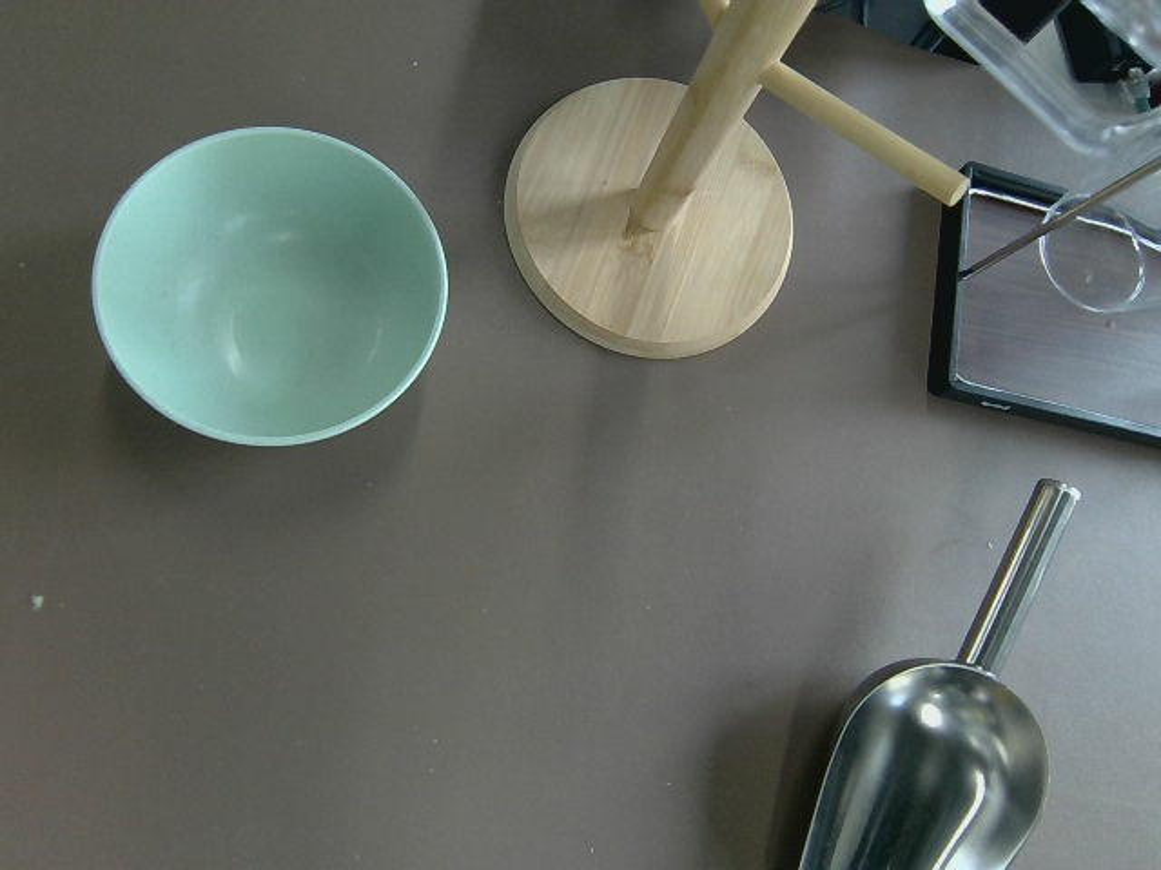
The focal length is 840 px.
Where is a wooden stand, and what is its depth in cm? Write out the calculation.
Location: (652, 218)
Opposite edges: (642, 80), (781, 283)
Size in the image = √((781 − 642)² + (283 − 80)²) = 246 px
Real size ≈ 12.9 cm
Depth = focal length × real size / size in the image = 840 × 12.9 / 246 = 44.0 cm
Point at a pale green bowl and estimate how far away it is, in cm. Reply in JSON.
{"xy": [271, 281], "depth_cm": 38.0}
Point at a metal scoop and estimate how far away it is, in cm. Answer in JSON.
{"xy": [935, 763], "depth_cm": 37.7}
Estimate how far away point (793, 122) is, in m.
0.463
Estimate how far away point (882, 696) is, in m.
0.370
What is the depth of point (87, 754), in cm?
33.7
